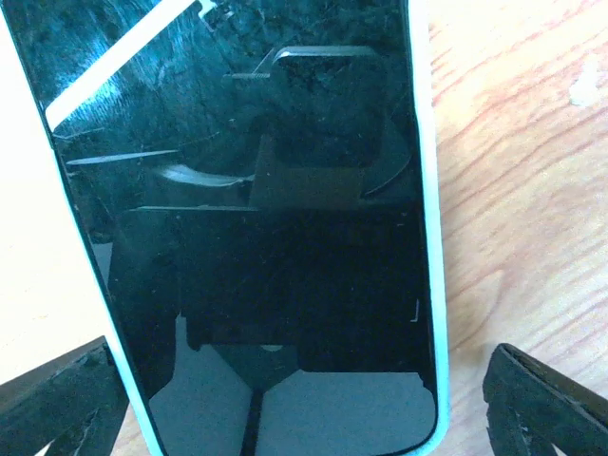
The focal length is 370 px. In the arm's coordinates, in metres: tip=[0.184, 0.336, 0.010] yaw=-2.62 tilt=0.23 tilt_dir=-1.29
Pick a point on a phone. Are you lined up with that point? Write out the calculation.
Phone: pixel (243, 144)
Where the gripper would land: (309, 352)
Error right in the picture ≈ -0.013 m
Error up in the picture ≈ 0.052 m
Picture right, in the arm's axes = (cos(yaw), sin(yaw)) = (cos(-2.62), sin(-2.62)) = (-0.867, -0.498)
Picture up, in the arm's axes = (-sin(yaw), cos(yaw)) = (0.498, -0.867)
Move = error right × picture right + error up × picture up = -0.013 × (-0.867, -0.498) + 0.052 × (0.498, -0.867) = (0.037, -0.039) m
Target = tip + move = (0.184, 0.336) + (0.037, -0.039) = (0.221, 0.297) m
Length of the move = √(0.037² + (-0.039)²) = 0.054 m
Lined up (within 0.02 m)? 0.054 ≥ 0.02, so no
